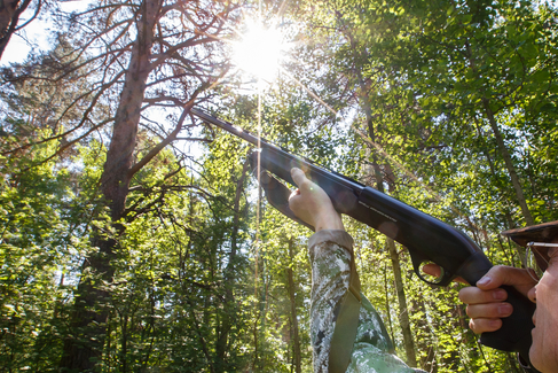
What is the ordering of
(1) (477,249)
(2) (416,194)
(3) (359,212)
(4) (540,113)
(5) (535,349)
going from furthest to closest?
(2) (416,194), (4) (540,113), (3) (359,212), (1) (477,249), (5) (535,349)

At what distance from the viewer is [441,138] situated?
16.4 ft

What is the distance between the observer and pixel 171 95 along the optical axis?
9835mm

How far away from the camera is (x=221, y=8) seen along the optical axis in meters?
9.55

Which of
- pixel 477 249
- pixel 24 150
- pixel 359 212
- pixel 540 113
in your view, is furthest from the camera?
pixel 24 150

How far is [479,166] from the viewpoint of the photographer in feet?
18.4

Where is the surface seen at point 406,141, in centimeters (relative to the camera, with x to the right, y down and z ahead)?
(224, -76, 588)

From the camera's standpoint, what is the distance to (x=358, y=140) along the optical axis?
6961 millimetres

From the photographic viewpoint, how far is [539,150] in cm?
524

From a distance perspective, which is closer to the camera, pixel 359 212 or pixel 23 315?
pixel 359 212

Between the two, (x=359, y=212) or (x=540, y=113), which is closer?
(x=359, y=212)

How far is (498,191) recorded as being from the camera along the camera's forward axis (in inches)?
211

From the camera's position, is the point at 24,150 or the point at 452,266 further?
the point at 24,150

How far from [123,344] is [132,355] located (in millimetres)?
246

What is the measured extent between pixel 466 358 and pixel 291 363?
22.5ft

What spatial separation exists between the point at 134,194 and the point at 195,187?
6.21 ft

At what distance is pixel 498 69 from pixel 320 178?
2.79 meters

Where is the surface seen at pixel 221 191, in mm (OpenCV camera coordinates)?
(-1821, 220, 12107)

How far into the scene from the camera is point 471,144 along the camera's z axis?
488 cm

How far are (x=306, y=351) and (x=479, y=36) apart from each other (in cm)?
1420

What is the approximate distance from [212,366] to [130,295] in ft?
5.30

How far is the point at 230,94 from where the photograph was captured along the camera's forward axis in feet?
30.8

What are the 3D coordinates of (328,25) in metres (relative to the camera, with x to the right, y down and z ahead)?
(1.19, -3.56, 8.11)
